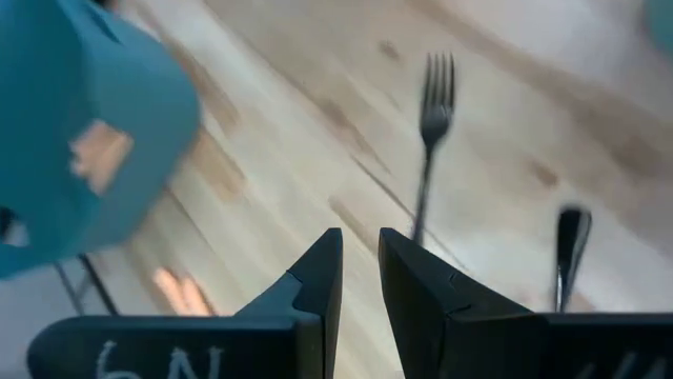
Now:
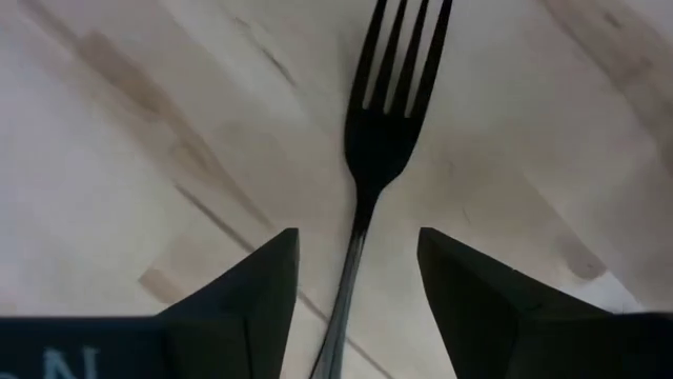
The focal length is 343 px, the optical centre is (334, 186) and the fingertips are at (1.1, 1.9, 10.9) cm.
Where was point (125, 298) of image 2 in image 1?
[319, 209]
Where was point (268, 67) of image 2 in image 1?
[392, 106]
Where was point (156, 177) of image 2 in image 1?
[342, 153]
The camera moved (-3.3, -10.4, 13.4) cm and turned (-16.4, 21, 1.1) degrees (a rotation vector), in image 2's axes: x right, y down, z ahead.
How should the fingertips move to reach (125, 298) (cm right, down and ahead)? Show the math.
Match in image 1: (319, 209)
Lens distortion: small
With the camera's turn undone = (319, 209) rotated by (16.4, -21, -1.1) degrees = (181, 108)
Disparity in y = 108 - 298 = -190 px
Pixels from centre = 108 - 186 = -78 px
Depth = (focal length * move down - pixels from centre * move ahead) / disparity = (343 * (-10.4) - (-78) * 13.4) / (-190) = (-3567.2 - (-1045.2)) / (-190) = -2522 / (-190) = 13.3 cm
Right of the camera = (x - centre x) * depth / focal length = (125 - 334) * 13.3 / 343 = -8.1 cm
Down from the camera = (y - centre y) * depth / focal length = (298 - 186) * 13.3 / 343 = 4.3 cm
Offset = (right, down, depth) - fingertips = (-8.1, 4.3, 13.3) - (1.1, 1.9, 10.9) = (-9.2, 2.4, 2.4) cm
Between the fingers? no
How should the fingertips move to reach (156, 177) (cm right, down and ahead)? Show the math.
Match in image 1: (342, 153)
Lens distortion: small
With the camera's turn undone = (342, 153) rotated by (16.4, -21, -1.1) degrees = (204, 42)
Disparity in y = 42 - 177 = -135 px
Pixels from centre = 42 - 186 = -144 px
Depth = (focal length * move down - pixels from centre * move ahead) / disparity = (343 * (-10.4) - (-144) * 13.4) / (-135) = (-3567.2 - (-1929.6)) / (-135) = -1637.6 / (-135) = 12.1 cm
Right of the camera = (x - centre x) * depth / focal length = (156 - 334) * 12.1 / 343 = -6.3 cm
Down from the camera = (y - centre y) * depth / focal length = (177 - 186) * 12.1 / 343 = -0.3 cm
Offset = (right, down, depth) - fingertips = (-6.3, -0.3, 12.1) - (1.1, 1.9, 10.9) = (-7.4, -2.2, 1.2) cm
Between the fingers? no
